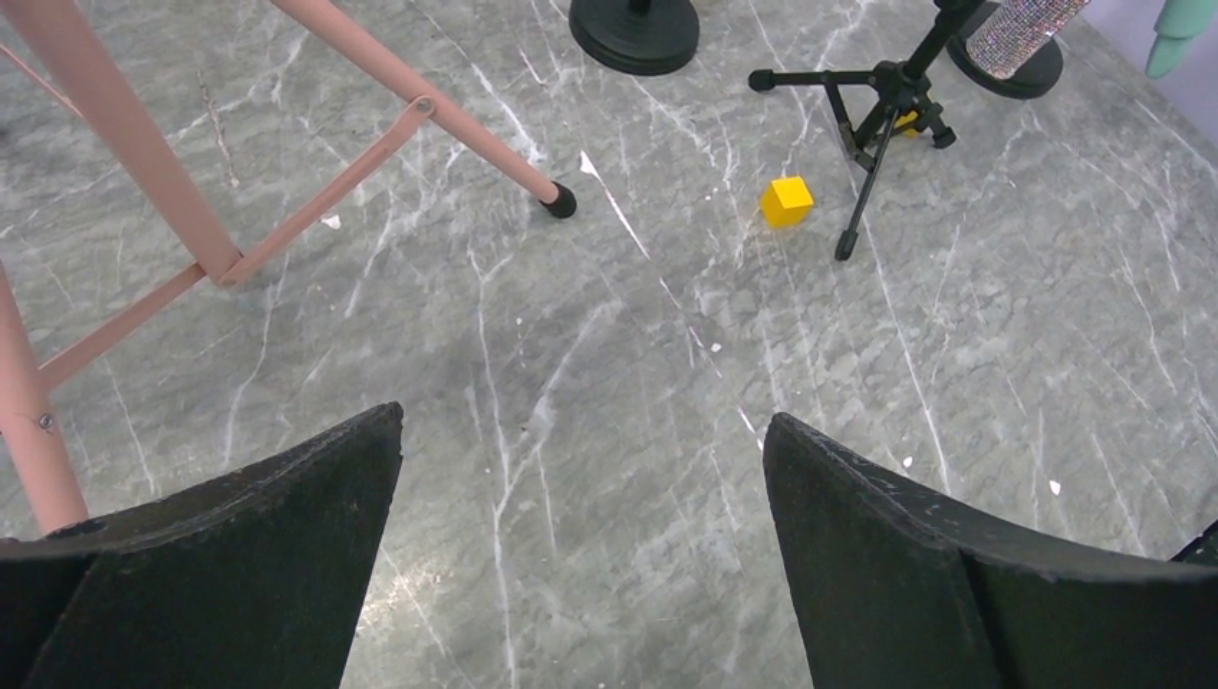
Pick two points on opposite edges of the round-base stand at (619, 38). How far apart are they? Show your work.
Real size ≈ 10.2 cm
Opposite edges: (575, 38), (698, 38)
Apparent size = 698 − 575 = 123 px
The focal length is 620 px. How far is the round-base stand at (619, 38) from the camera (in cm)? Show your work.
Depth = focal length × real size / apparent size = 620 × 10.2 / 123 = 51.4 cm
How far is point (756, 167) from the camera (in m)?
0.480
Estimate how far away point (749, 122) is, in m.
0.498
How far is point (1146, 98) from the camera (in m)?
0.612
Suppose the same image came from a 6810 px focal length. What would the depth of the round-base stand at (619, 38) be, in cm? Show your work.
Depth = focal length × real size / apparent size = 6810 × 10.2 / 123 = 564.7 cm
